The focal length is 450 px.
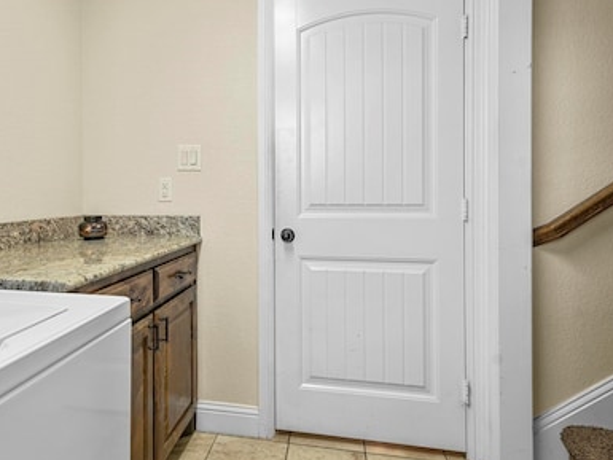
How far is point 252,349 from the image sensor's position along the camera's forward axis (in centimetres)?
210

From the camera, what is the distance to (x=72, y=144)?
6.70ft

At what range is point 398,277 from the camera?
6.64 ft

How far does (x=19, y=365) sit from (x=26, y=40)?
5.42 ft

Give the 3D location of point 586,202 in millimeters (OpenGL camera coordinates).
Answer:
(1007, 107, -1786)

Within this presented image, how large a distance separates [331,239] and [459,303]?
1.91 feet

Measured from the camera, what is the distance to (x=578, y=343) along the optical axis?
1933mm

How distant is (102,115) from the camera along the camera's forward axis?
82.8 inches

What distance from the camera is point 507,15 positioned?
175 centimetres

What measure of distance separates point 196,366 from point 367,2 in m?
1.79

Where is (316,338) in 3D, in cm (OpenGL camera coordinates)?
(3, -48, -208)

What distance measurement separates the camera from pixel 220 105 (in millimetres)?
2027

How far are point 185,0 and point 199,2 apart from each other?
0.07m

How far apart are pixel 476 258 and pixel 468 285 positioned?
125 mm

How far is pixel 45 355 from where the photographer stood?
655 millimetres

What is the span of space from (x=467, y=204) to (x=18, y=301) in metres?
1.67

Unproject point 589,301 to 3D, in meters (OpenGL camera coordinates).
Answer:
(1.07, -0.27, -1.91)

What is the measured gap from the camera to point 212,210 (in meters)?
2.07
